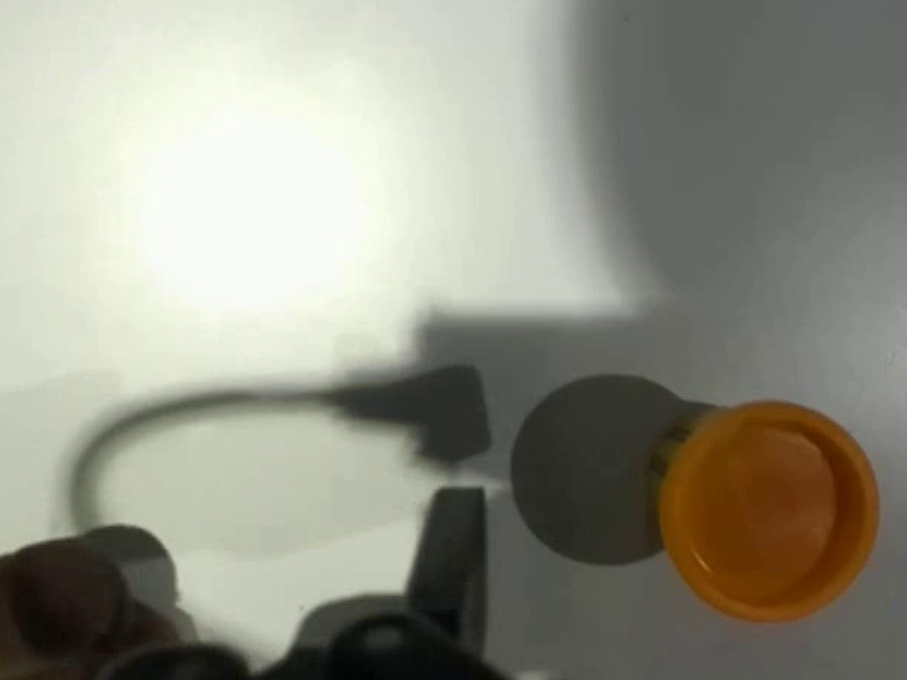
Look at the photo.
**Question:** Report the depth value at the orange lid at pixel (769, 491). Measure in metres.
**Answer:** around 0.249 metres

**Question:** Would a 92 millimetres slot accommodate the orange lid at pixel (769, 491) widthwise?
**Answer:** yep

